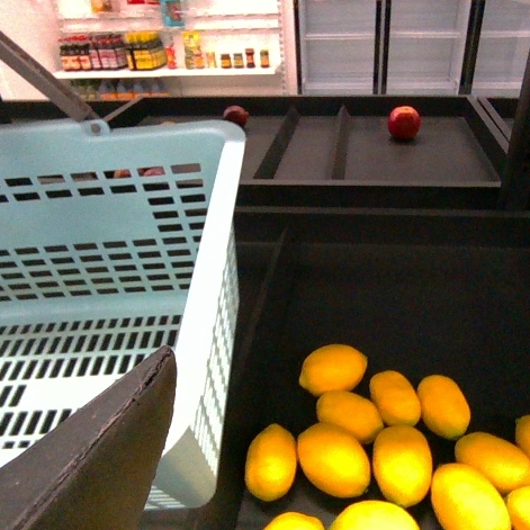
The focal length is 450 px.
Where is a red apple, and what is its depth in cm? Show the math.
Position in the image: (404, 122)
Opposite edges: (404, 105), (404, 141)
Size in pixels = 141 - 105 = 36 px
Actual size ~ 10.9 cm
Depth = focal length * actual size / size in pixels = 450 * 10.9 / 36 = 136.2 cm
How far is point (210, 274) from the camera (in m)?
0.269
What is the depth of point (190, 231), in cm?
45.3
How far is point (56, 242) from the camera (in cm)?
44.7
